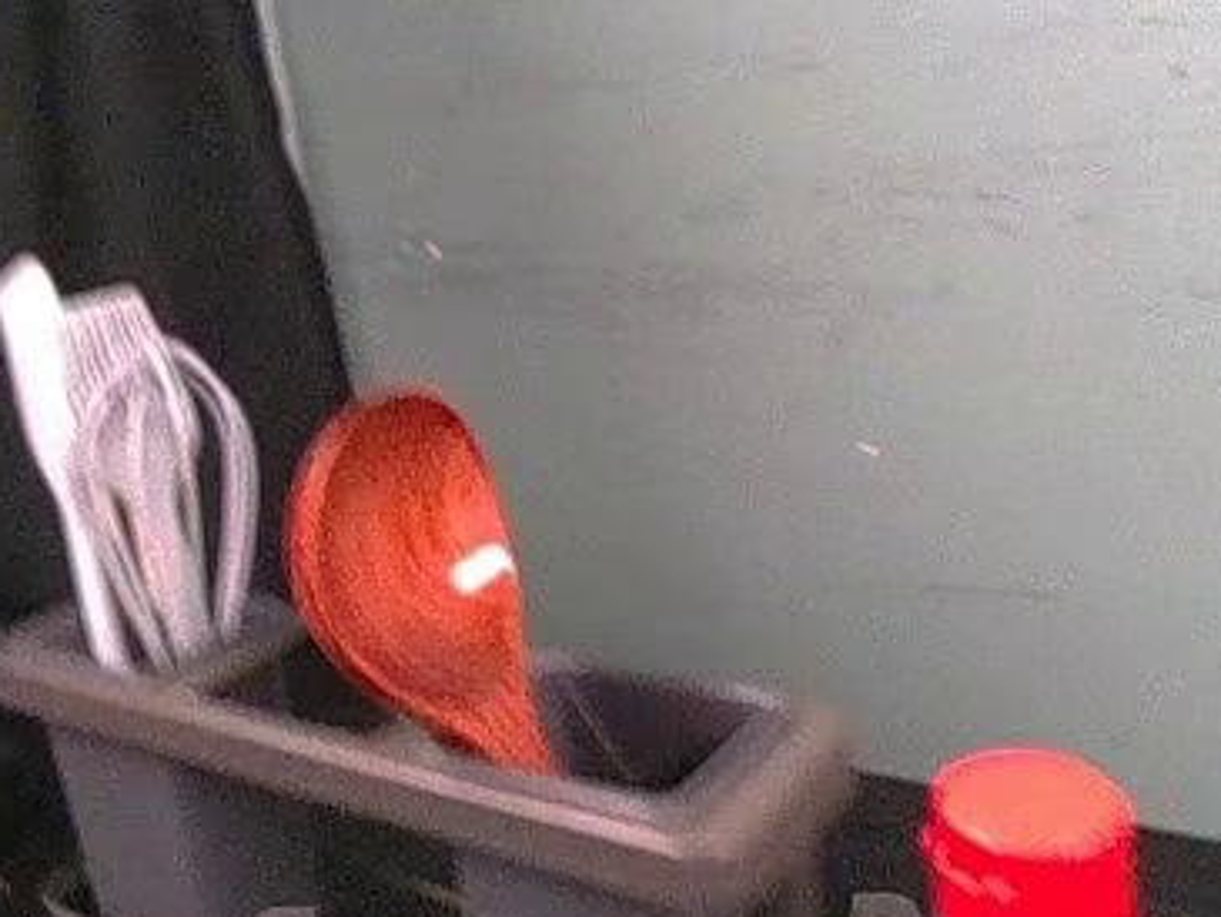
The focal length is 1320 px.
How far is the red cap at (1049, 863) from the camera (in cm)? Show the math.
Real span: about 3.0 cm
Edges: (928, 863), (1135, 863)
Span in the image = 1135 - 928 = 207 px
Distance from the camera = focal length * real span / span in the image = 1320 * 3.0 / 207 = 19.1 cm
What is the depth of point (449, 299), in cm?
98.0
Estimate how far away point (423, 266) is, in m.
0.98
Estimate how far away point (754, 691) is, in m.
0.28
